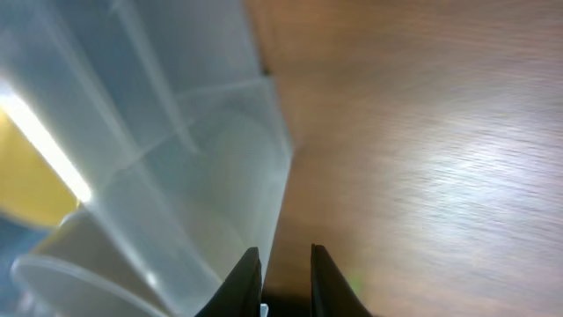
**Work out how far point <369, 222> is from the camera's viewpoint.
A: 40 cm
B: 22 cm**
B

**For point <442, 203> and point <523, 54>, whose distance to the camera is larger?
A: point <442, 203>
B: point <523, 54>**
A

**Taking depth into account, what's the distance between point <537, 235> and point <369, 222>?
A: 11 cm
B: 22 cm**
A

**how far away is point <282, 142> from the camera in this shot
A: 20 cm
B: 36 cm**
A

